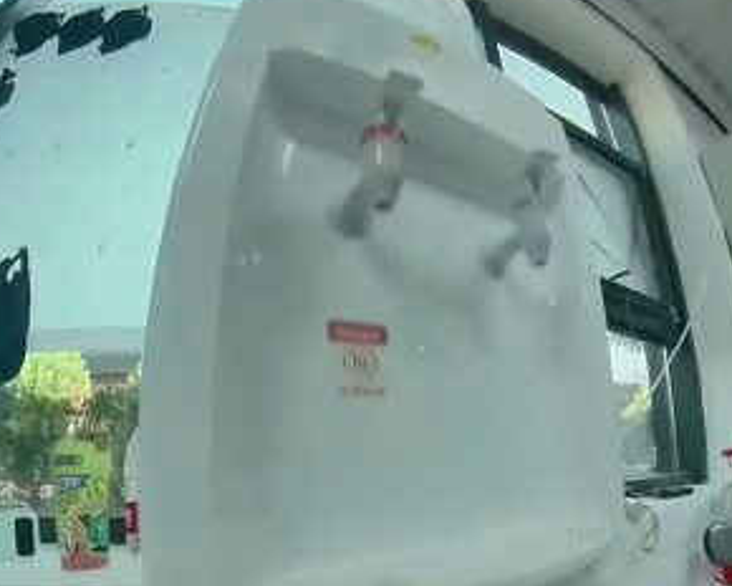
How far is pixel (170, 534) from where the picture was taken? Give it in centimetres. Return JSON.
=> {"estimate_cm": 11.7}
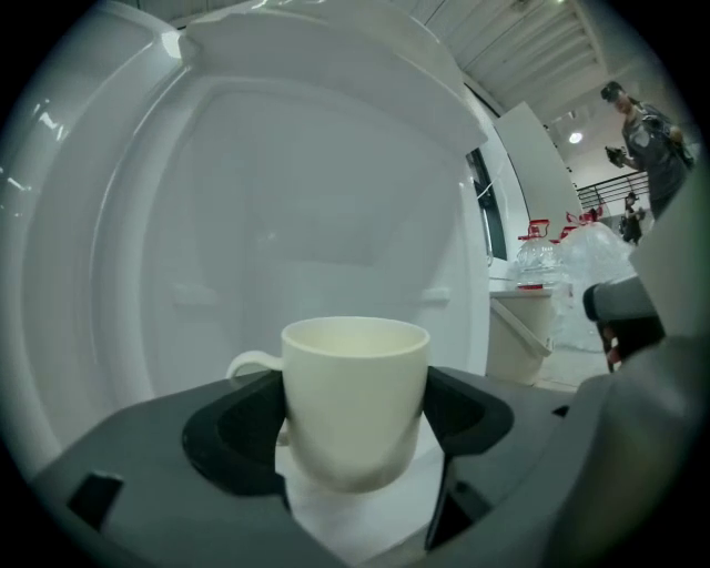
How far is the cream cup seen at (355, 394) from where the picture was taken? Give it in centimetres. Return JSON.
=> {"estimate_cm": 6.4}
